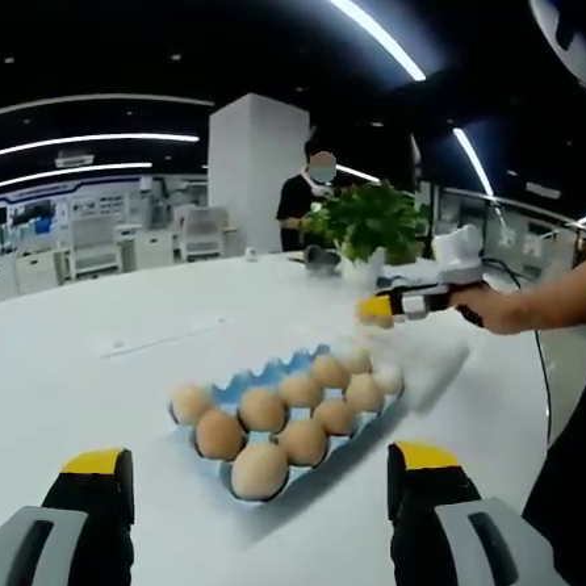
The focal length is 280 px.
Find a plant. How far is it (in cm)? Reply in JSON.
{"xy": [368, 217], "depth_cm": 68.8}
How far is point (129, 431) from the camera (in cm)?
25.6
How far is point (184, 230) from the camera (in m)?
2.60
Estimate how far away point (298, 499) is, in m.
0.19
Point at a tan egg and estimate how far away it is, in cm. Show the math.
Pixel: (263, 407)
Edges: (239, 409), (285, 409)
Apparent span = 285 - 239 = 46 px
Actual span ~ 4.1 cm
Depth = focal length * actual span / apparent span = 280 * 4.1 / 46 = 25.0 cm
